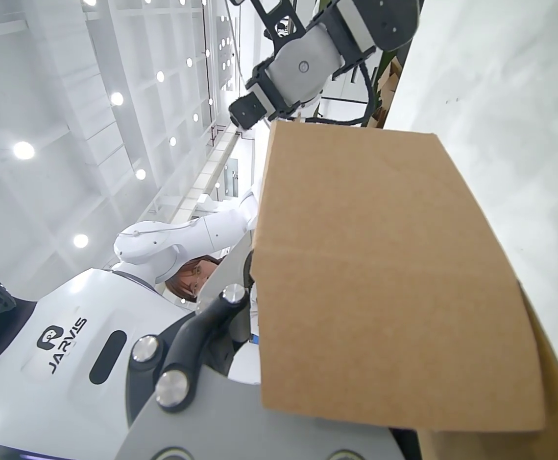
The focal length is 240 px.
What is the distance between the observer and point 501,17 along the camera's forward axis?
0.23m

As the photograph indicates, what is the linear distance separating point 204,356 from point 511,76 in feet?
1.19

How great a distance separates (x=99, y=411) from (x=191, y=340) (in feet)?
1.14

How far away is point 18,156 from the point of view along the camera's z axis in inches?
106.08

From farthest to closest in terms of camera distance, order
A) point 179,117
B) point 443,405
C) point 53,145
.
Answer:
point 179,117 > point 53,145 > point 443,405

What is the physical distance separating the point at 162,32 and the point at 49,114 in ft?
9.41

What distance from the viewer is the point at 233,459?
4.5cm

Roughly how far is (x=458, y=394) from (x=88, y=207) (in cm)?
483.4

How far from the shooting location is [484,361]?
0.05 meters

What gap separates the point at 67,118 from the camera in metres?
3.23

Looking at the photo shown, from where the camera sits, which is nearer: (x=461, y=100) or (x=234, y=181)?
(x=461, y=100)

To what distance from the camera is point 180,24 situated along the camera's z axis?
15.534 ft

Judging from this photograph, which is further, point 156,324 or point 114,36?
point 114,36

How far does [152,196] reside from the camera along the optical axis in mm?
4825

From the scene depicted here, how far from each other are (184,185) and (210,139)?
168.7cm

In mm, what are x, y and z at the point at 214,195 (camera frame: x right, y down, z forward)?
(-1687, -881, 5931)

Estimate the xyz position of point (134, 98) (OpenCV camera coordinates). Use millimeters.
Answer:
(-2616, -2385, 3973)

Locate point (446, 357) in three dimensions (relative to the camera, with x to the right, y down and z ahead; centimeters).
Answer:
(3.6, 2.8, 4.9)

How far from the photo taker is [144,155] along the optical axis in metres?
4.39

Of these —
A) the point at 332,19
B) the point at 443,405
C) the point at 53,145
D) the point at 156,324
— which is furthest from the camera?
the point at 53,145

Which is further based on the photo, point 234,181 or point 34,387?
point 234,181

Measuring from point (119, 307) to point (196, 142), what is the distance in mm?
6471

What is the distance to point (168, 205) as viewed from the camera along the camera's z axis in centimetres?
519.6
